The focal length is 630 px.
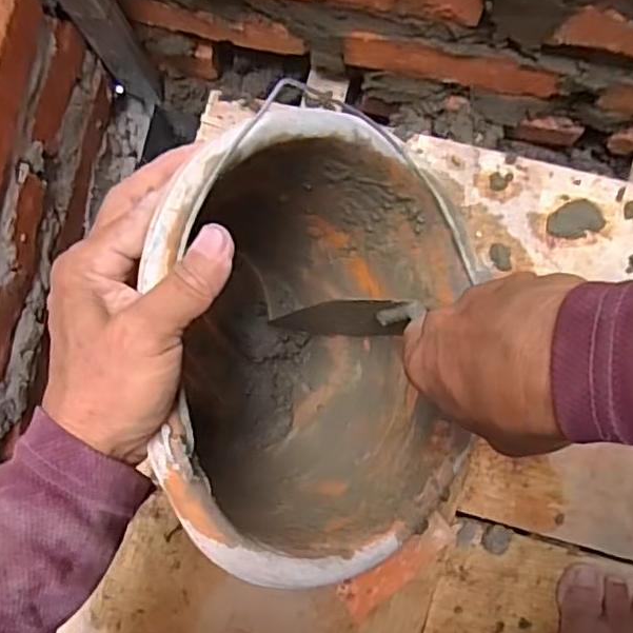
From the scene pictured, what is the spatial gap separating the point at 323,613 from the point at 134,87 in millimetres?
520

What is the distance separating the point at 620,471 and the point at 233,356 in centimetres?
32.3

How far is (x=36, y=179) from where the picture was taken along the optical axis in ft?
1.691

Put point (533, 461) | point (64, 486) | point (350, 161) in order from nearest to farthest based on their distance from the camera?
1. point (64, 486)
2. point (350, 161)
3. point (533, 461)

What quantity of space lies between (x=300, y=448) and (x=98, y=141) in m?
0.351

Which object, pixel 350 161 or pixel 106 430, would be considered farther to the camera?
pixel 350 161

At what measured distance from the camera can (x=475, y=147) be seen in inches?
22.00

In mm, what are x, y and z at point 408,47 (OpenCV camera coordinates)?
(70, -203, 505)

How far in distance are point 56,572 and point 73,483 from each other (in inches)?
1.64

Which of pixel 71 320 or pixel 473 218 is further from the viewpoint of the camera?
pixel 473 218

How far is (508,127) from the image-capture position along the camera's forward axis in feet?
1.865

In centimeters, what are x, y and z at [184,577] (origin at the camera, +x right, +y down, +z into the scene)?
(-10.9, 21.7, 50.6)

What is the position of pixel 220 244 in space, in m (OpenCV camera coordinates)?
(-0.041, -0.030, 0.275)

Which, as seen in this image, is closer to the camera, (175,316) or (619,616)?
(175,316)

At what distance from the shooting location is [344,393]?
1.589ft

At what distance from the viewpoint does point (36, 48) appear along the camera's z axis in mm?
491

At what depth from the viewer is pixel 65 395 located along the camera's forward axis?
261 mm

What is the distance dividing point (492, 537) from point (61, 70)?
51.6cm

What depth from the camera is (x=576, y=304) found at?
0.232 metres

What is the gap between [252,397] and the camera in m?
0.500

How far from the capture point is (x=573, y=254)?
535mm

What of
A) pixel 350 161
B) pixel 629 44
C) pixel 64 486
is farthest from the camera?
pixel 629 44

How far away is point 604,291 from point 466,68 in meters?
0.336
